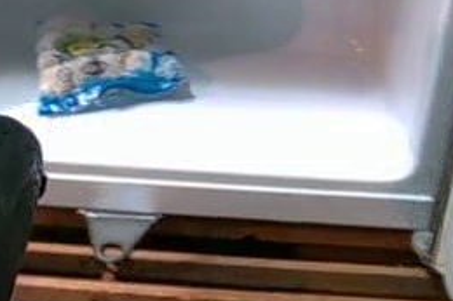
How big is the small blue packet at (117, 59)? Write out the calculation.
Real size ≈ 10.0 cm
Opposite edges: (37, 71), (173, 52)
Size in pixels = √((173 − 37)² + (71 − 52)²) = 137 px
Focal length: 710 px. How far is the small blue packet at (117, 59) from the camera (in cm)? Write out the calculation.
Depth = focal length × real size ÷ size in pixels = 710 × 10.0 ÷ 137 = 51.8 cm
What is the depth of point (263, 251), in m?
0.45
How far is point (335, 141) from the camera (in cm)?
45.6
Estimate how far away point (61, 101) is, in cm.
48.6
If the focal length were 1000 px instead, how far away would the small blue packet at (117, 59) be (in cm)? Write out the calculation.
Depth = focal length × real size ÷ size in pixels = 1000 × 10.0 ÷ 137 = 73.0 cm
